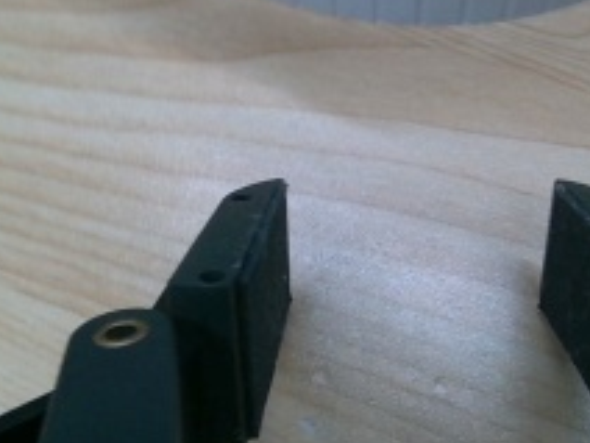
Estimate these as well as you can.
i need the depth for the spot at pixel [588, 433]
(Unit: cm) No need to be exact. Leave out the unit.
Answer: 9
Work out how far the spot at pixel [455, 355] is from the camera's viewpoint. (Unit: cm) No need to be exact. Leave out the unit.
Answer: 10
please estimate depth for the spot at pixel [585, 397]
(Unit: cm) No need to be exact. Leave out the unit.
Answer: 10
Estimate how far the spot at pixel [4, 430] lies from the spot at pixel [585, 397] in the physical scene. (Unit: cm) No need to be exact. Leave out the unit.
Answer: 8
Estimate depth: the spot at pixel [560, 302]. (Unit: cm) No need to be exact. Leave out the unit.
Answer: 9
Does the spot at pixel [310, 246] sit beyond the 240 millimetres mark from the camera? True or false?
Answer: false
